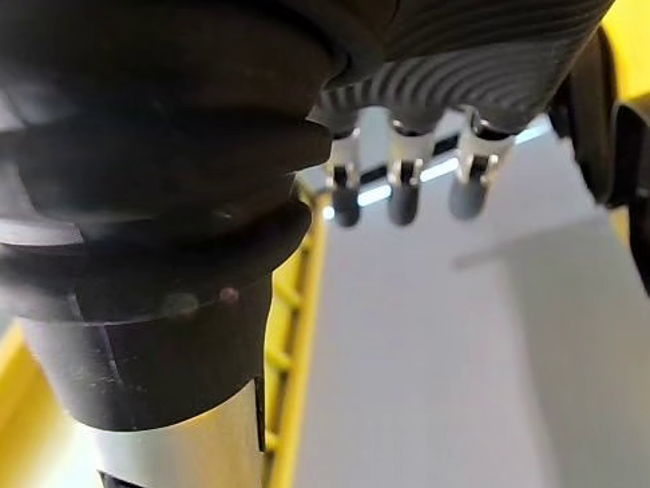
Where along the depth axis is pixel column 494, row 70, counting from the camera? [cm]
9.4cm
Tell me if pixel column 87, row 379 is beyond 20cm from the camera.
No
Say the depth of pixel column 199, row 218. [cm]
6.2cm
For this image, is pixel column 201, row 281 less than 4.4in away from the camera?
Yes
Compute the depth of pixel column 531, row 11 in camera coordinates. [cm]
7.5cm
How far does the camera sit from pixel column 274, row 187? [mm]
70mm
